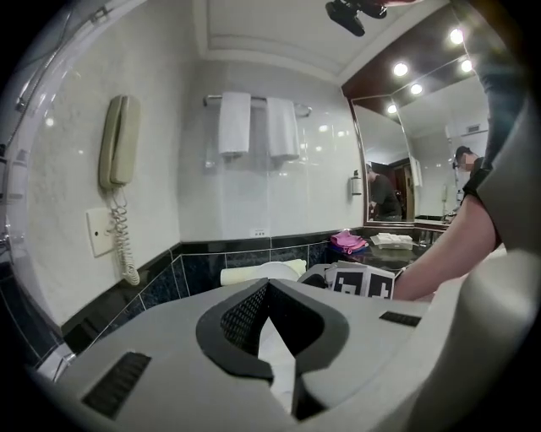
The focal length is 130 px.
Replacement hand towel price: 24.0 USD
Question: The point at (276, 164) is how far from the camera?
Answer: approximately 64.5 cm

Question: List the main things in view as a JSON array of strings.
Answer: ["wall phone", "coiled cord", "white towels", "towel rail", "mirror", "ceiling lights", "wall dispenser", "pink and purple cloth", "black and white square markers", "person's arm", "gripper"]

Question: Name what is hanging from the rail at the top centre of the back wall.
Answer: Two white towels are hanging from the rail.

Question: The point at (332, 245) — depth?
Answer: approximately 72.5 cm

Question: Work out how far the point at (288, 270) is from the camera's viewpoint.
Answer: approximately 48.3 cm

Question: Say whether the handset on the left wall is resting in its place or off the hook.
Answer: The handset is resting in its place on the wall.

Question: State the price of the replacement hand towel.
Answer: 24.0 USD

